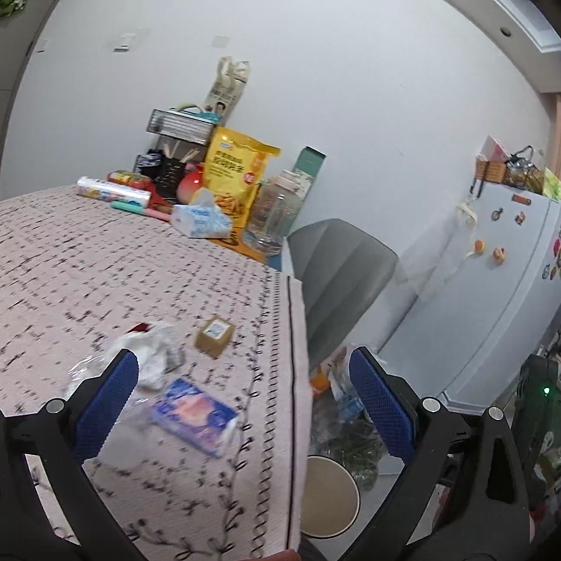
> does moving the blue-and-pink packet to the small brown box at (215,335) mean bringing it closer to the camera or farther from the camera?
farther
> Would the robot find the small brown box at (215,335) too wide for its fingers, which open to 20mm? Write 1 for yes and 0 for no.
1
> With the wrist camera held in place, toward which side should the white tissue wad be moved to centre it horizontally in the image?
right
